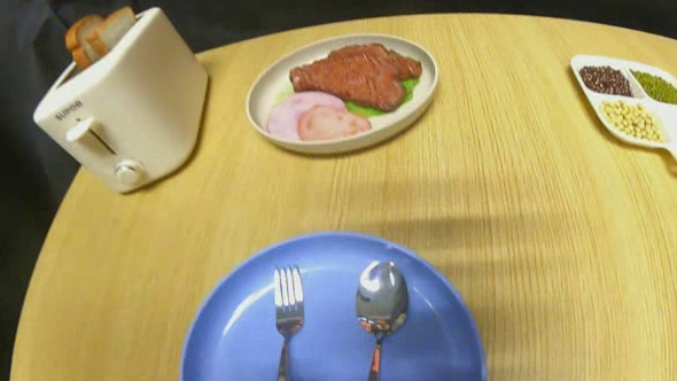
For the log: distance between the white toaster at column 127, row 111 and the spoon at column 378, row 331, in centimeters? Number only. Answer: 30.4
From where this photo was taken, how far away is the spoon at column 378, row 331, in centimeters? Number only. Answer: 21.9
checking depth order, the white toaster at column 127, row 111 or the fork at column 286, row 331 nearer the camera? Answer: fork
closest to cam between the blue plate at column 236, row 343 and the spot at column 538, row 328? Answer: spot at column 538, row 328
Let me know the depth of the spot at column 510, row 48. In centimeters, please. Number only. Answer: 40.5
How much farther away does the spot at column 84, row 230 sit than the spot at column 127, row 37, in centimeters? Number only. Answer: 8.6
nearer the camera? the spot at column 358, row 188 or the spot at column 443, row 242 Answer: spot at column 443, row 242
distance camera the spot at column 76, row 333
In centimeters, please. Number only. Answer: 30.6
